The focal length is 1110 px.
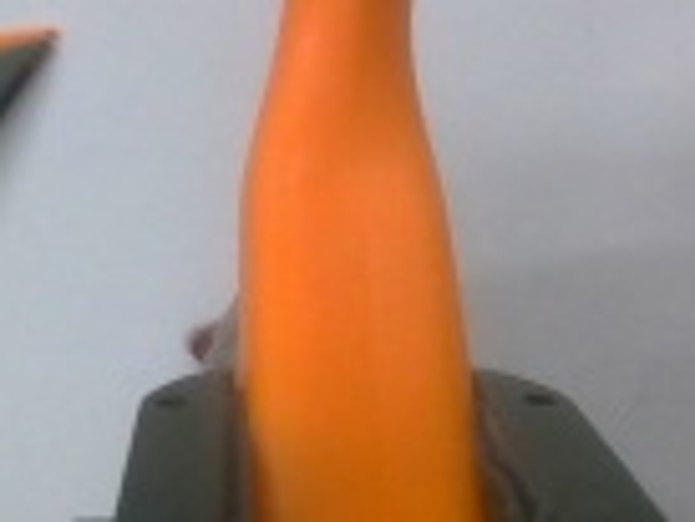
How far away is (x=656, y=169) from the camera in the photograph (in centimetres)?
18.6

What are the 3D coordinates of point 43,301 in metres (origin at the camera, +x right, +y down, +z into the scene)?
(-0.066, 0.009, 0.236)

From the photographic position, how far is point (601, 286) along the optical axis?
0.578 feet

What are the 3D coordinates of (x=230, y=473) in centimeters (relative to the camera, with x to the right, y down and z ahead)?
(-0.9, 1.7, 8.7)

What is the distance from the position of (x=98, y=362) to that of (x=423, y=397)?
0.453ft

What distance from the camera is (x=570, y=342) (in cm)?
17.2

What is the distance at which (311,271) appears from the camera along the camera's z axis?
0.093 m

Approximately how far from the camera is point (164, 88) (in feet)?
0.876

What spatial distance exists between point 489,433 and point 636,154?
10.7 centimetres

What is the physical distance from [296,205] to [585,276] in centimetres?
9.3

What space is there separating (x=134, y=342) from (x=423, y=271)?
0.427ft

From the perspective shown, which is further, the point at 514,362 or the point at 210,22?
the point at 210,22

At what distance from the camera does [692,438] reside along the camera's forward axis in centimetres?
15.4

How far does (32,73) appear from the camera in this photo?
301 millimetres

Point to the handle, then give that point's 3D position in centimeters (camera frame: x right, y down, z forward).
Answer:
(357, 377), at (0.1, 1.0, 9.0)

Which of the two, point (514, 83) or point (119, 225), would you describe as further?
point (119, 225)

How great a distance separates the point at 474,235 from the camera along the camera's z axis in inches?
7.66

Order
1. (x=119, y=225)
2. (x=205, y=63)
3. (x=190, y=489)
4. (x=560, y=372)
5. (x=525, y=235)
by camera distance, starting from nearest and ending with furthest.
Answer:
(x=190, y=489) → (x=560, y=372) → (x=525, y=235) → (x=119, y=225) → (x=205, y=63)
